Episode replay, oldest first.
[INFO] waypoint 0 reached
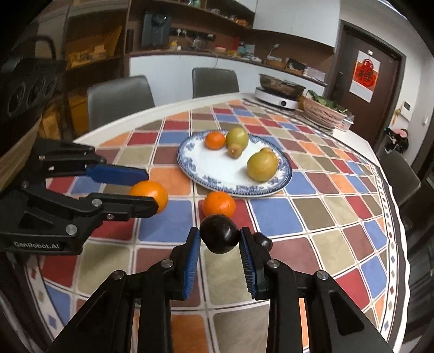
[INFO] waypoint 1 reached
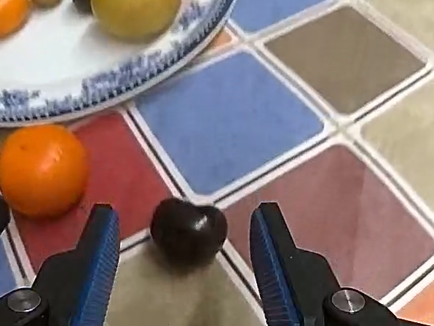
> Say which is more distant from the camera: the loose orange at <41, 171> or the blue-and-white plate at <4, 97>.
the blue-and-white plate
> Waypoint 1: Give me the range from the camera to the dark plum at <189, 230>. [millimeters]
151 mm
